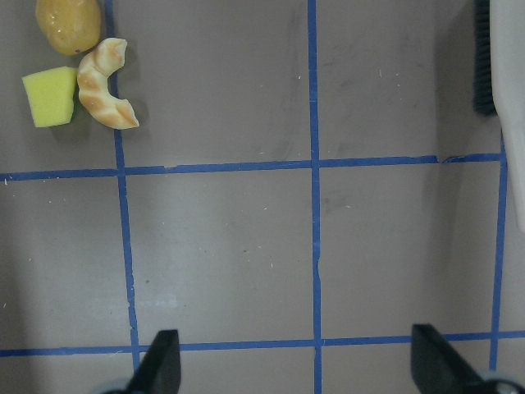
- Where is the sponge vertically relative to where my hand is pointing, in the wrist camera image?
- Up: 15.6 centimeters.
- Estimate the left/right move needed to align the gripper with the sponge.
- Left: 26.3 centimeters.
- Would the hand remain short of the sponge following a 52 centimeters forward move along its axis? (Y/N)
- N.
